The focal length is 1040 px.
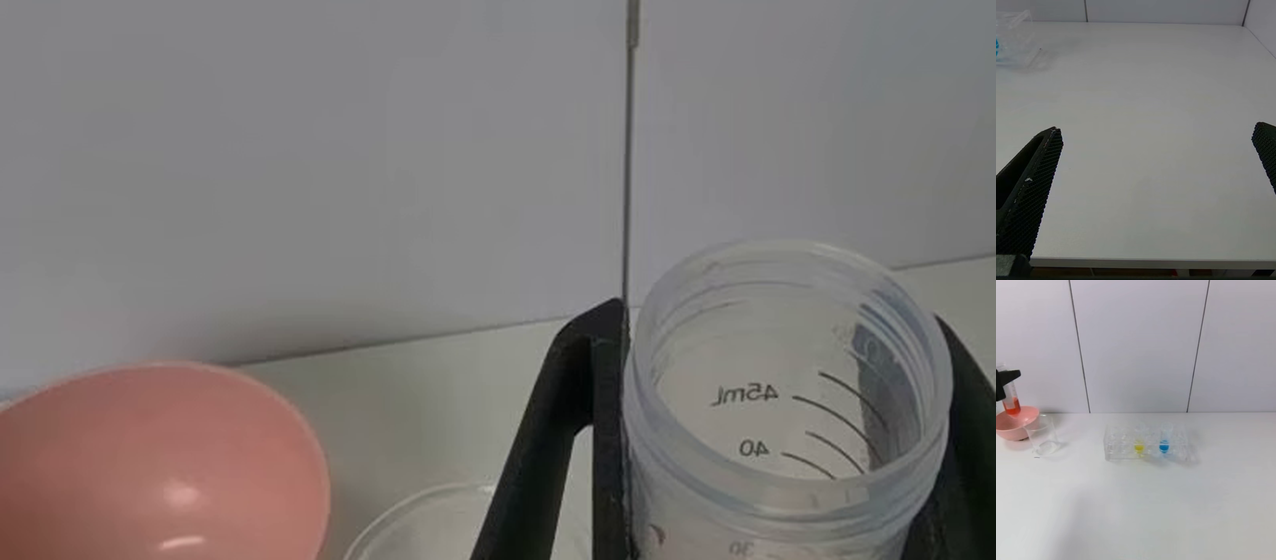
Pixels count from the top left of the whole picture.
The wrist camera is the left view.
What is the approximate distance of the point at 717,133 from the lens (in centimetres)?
46.5

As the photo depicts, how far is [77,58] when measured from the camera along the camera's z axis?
15.95 inches

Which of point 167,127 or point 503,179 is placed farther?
point 503,179

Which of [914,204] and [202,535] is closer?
[202,535]

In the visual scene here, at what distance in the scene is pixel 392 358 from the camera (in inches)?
20.41

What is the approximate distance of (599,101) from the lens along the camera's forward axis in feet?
1.463

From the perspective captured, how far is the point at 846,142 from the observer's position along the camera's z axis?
476mm

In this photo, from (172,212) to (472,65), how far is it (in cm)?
14.0

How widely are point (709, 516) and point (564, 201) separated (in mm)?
392

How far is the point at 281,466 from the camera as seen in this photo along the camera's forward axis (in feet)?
1.352

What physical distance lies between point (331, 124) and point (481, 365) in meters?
0.140

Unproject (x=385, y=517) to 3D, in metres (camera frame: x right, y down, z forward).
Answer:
(-0.047, 0.103, 0.454)

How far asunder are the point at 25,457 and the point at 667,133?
0.289 meters

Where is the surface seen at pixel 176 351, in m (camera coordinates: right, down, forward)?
(-0.147, 0.035, 0.511)

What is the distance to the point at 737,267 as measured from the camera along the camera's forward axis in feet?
0.369

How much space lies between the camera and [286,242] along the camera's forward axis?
0.476m

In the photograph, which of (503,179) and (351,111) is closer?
(351,111)
